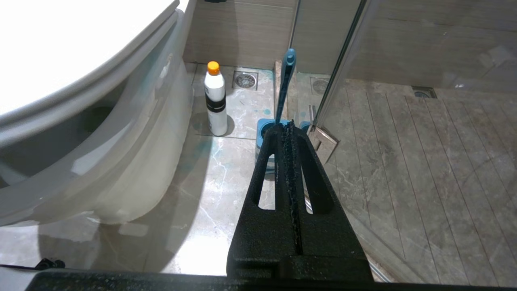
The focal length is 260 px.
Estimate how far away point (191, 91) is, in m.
0.955
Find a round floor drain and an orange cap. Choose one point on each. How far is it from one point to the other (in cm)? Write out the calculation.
Round floor drain: at (244, 80), depth ~ 106.8 cm
Orange cap: at (212, 66), depth ~ 70.0 cm
Gap across the image ~ 8.5 cm
Depth gap = 106.8 - 70.0 = 36.8 cm
Distance = sqrt(gap across the image**2 + depth gap**2) = sqrt(8.5**2 + 36.8**2) = 37.8 cm
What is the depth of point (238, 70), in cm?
109.1
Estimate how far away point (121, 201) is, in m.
0.602
